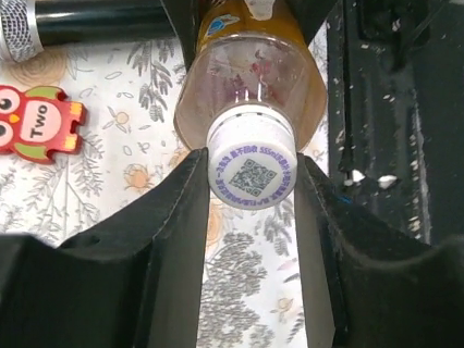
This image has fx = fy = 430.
If a hook dragged the microphone seen at (59, 21) horizontally until it reached the nearer side edge of the picture, would it move left or right?
Answer: left
Plotting raw top-origin pixel (x, y) centers on a standard y-up chart, which point sits nearer the chart's top, the microphone seen at (59, 21) or the owl block seen at (26, 123)?
Answer: the owl block
Suppose someone nudged the microphone seen at (59, 21) farther from the gripper. In the camera's view, would it shift left or right?
Answer: left
If the photo is revealed on screen with a downward wipe, which of the owl block seen at (26, 123) or the microphone seen at (59, 21) shows up first?
Answer: the microphone
